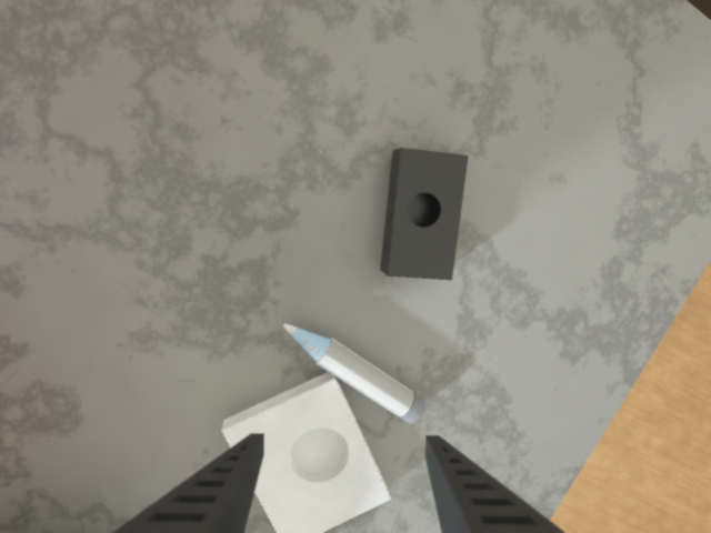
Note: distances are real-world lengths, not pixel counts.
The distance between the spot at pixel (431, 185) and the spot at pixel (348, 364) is 9.5 cm.
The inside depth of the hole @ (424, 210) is 1.4 cm.
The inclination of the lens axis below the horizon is 77°.
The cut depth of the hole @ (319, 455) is 0.8 cm.
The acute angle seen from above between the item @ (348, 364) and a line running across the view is 37°.
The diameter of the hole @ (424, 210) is 1.6 cm.
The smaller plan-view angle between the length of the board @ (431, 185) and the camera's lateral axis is 85°.
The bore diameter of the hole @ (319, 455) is 3.1 cm.
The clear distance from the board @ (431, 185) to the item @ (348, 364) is 4.2 cm.
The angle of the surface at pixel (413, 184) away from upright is 90°.
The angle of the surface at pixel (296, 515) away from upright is 90°.
